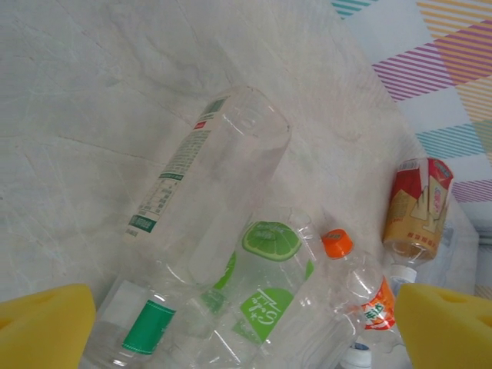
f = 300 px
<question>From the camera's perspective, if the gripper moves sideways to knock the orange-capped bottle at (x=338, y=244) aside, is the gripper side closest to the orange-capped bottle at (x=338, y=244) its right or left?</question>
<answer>right</answer>
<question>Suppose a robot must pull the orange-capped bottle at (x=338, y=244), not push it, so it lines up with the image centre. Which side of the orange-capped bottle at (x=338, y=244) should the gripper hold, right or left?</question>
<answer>left</answer>
